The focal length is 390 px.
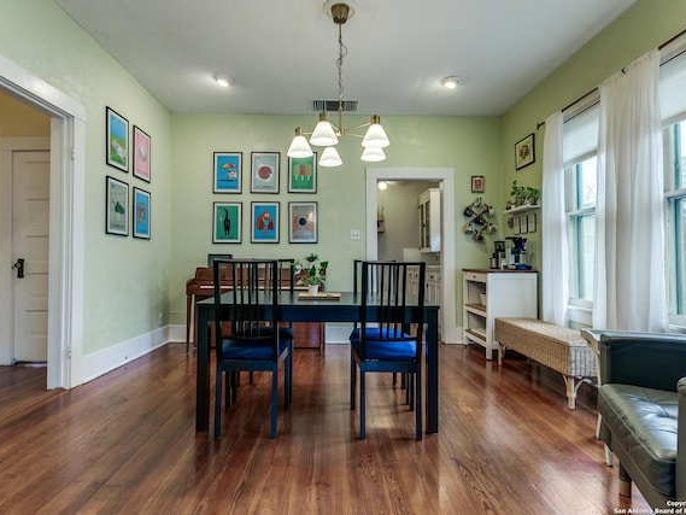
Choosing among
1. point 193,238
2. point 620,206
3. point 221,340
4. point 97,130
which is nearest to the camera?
point 221,340

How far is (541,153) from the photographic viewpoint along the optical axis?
12.7 ft

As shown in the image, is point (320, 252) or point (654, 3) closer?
point (654, 3)

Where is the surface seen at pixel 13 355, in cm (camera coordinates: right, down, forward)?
(-296, 88, 344)

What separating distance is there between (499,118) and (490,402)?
348 cm

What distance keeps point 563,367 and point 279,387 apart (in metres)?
2.01

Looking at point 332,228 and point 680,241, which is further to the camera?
point 332,228

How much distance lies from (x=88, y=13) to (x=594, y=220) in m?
4.02

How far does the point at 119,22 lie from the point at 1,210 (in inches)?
78.5

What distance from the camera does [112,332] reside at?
3.35 metres

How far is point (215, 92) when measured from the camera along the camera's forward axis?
403 cm

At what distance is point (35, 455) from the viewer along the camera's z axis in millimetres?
1858

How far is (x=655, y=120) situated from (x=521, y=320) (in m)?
1.92

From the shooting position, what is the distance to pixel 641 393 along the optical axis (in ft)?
5.28

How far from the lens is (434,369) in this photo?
2.26 meters

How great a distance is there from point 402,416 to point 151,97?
3.95 meters

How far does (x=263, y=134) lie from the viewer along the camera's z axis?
465 cm

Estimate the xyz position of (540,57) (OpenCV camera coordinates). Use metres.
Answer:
(1.68, -1.70, 3.39)

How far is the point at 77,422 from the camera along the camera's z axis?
2.24 m

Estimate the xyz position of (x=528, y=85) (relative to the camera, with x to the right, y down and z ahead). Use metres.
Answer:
(1.83, -1.70, 3.94)

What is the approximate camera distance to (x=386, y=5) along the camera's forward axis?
2654mm

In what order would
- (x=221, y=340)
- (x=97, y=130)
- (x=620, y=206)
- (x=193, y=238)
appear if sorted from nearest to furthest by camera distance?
1. (x=221, y=340)
2. (x=620, y=206)
3. (x=97, y=130)
4. (x=193, y=238)
